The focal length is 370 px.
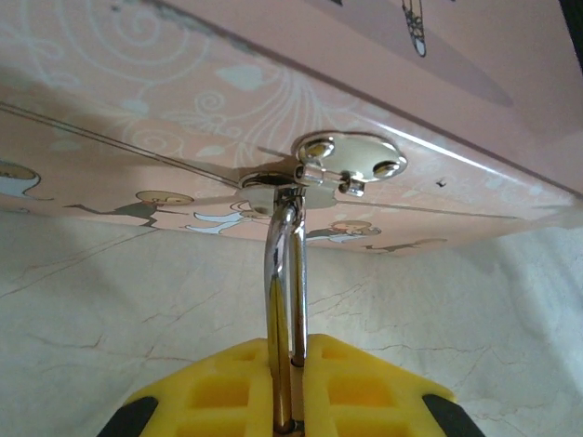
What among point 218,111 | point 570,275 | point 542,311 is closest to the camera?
point 218,111

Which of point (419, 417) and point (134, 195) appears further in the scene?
point (134, 195)

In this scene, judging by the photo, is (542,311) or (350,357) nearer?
(350,357)

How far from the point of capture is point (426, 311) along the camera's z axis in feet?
0.609

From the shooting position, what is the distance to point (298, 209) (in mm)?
72

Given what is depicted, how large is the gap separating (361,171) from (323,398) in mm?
41

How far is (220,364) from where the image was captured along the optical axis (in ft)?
0.243

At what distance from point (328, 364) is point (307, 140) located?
0.045 meters

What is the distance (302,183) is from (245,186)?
15mm

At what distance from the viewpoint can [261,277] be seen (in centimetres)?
13.5

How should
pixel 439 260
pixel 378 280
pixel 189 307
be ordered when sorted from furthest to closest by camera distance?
pixel 439 260, pixel 378 280, pixel 189 307

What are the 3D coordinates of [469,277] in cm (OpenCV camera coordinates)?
(10.5, 3.5, 21.7)

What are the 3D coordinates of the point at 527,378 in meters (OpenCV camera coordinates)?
(0.146, 0.100, 0.227)

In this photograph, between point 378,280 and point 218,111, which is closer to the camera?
point 218,111

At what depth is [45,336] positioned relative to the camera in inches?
3.64

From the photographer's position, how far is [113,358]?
100 millimetres

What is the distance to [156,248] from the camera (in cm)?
11.5

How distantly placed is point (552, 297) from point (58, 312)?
1.054ft

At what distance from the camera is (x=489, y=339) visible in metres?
0.213

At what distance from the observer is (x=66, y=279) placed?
9.8 cm

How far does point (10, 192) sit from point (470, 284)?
0.724ft

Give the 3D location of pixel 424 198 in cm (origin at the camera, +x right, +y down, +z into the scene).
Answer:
(3.2, -0.5, 8.9)

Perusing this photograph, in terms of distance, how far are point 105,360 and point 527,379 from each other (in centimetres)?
24.3
